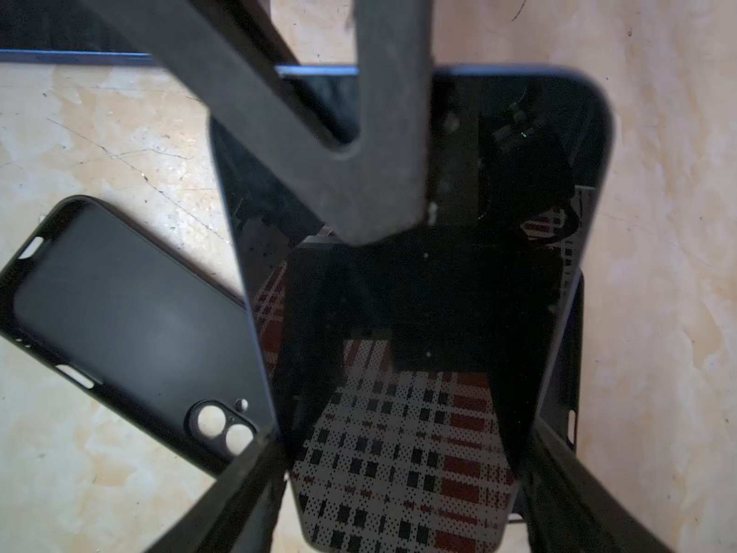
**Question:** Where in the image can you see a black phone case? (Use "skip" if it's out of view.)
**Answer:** (571,364)

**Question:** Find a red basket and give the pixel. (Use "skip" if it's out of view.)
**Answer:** skip

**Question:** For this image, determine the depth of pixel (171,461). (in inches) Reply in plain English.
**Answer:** Looks like 7.1 inches.

